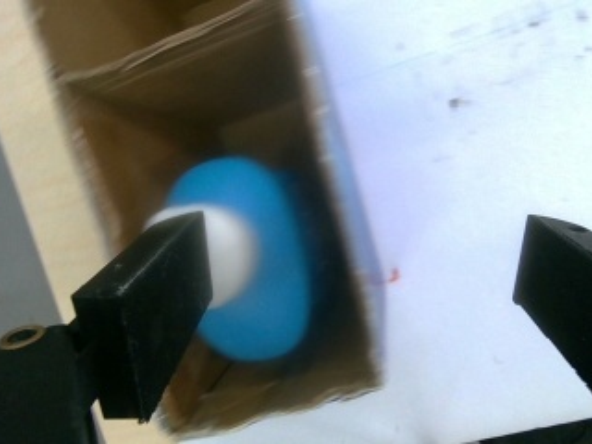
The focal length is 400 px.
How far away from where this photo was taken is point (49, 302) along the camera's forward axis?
102.5 cm

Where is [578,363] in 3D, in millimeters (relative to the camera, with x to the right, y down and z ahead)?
(59, 30, 79)

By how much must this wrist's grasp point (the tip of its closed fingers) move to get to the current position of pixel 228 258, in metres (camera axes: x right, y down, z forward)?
(-0.040, 0.006, 0.024)

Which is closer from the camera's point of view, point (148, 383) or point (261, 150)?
point (148, 383)

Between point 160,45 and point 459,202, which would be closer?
point 160,45

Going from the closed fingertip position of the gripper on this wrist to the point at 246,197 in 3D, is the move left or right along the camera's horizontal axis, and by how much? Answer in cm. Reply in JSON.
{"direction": "left", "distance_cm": 3.7}

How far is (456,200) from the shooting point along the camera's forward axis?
292mm

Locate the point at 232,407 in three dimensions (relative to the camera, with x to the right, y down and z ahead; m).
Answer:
(-0.028, 0.083, 0.179)

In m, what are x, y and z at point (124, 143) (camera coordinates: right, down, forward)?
(-0.079, -0.037, 0.191)

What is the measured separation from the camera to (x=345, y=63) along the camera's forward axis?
0.299m

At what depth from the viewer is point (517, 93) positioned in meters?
0.277

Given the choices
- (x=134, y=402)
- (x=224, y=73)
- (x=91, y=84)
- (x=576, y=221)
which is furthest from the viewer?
(x=576, y=221)

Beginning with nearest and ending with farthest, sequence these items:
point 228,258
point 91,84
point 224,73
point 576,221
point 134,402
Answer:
point 134,402, point 228,258, point 91,84, point 224,73, point 576,221

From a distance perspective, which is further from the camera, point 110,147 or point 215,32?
point 110,147

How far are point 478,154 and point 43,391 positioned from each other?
0.964 ft

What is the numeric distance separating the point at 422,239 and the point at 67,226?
1.003 ft

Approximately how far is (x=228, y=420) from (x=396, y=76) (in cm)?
25.0

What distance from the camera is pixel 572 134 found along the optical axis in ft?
0.894

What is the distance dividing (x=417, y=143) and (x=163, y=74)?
0.623 ft

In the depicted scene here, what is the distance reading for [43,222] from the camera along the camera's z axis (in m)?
0.370

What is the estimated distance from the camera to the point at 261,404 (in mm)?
170

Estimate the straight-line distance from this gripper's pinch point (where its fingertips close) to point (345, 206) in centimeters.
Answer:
3.7

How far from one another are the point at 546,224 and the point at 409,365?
251 mm

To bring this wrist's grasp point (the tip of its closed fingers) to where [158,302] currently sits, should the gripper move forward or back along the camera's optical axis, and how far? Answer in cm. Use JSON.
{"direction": "back", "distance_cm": 3.1}

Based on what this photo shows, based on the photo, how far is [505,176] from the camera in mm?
284

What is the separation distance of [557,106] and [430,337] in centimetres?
19.4

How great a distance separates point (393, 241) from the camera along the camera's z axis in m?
0.303
